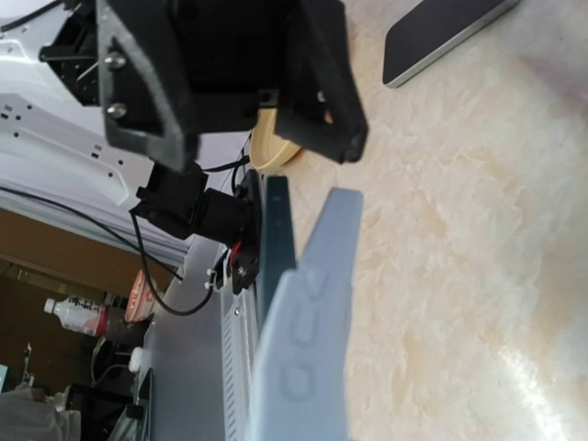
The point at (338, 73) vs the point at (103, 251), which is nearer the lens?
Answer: The point at (338, 73).
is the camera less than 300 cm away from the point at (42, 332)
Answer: No.
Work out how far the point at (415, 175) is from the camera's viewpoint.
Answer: 32.4 cm.
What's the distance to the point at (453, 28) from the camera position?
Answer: 31.9 cm.
